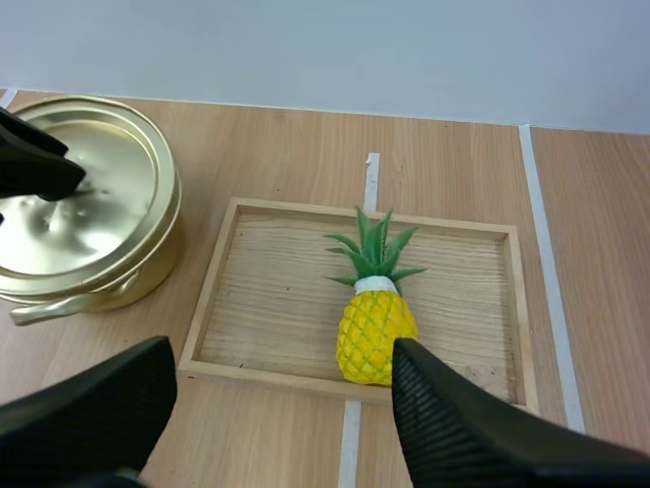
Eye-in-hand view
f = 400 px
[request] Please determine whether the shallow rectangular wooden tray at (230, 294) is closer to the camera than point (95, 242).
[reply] no
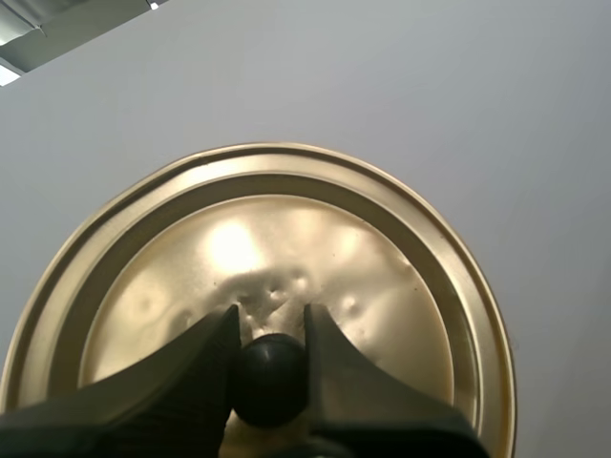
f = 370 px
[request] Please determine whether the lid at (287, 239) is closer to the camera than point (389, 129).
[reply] yes
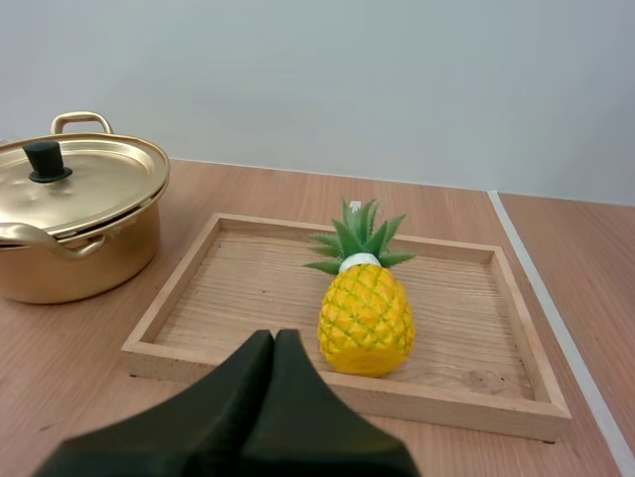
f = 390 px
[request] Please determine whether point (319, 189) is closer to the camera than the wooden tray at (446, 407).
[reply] no
